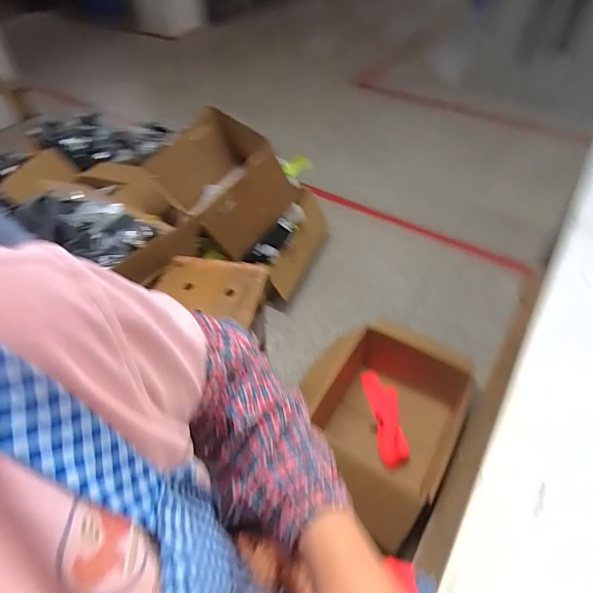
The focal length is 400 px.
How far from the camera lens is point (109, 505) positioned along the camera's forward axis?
0.177 metres

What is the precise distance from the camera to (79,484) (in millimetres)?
168

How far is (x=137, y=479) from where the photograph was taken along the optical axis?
19.6 centimetres

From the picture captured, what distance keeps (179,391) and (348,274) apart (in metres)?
1.360

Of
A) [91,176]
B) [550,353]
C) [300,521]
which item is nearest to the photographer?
[300,521]

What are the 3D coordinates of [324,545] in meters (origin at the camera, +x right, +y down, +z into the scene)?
(0.017, 0.149, 0.238)

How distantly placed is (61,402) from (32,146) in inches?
89.19

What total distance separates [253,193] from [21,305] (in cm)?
139.5

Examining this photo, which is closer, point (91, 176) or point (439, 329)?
point (439, 329)

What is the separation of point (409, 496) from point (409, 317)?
0.639 m

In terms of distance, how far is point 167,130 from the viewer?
69.04 inches

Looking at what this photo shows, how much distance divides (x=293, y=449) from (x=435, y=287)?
4.455 feet

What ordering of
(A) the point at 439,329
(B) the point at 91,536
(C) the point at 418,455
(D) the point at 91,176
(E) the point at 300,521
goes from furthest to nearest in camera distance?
(D) the point at 91,176
(A) the point at 439,329
(C) the point at 418,455
(E) the point at 300,521
(B) the point at 91,536

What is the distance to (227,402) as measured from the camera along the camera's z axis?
316mm

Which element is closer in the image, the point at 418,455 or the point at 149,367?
the point at 149,367

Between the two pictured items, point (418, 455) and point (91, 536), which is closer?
point (91, 536)

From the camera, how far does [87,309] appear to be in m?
0.186

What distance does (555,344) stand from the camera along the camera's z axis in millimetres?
645

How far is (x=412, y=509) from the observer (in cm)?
109.5

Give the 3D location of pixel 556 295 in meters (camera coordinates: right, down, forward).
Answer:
(0.451, -0.002, 0.694)

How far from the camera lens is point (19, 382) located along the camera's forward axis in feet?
0.506

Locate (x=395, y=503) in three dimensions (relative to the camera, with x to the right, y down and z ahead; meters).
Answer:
(0.279, 0.583, 1.124)

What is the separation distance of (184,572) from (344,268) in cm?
143.5
